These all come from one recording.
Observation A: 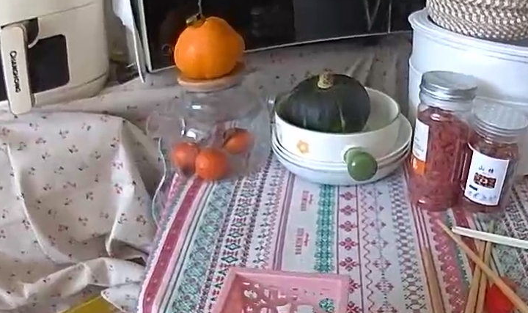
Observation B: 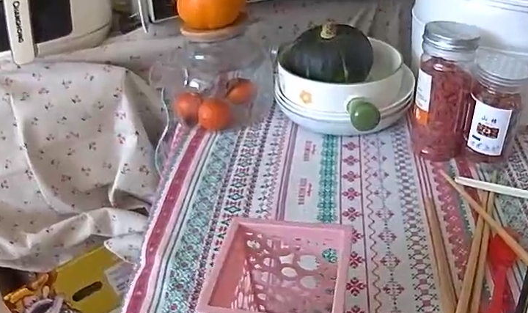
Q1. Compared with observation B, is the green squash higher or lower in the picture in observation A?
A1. lower

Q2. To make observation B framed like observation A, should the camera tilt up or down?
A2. up

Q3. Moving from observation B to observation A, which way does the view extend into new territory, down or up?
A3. up

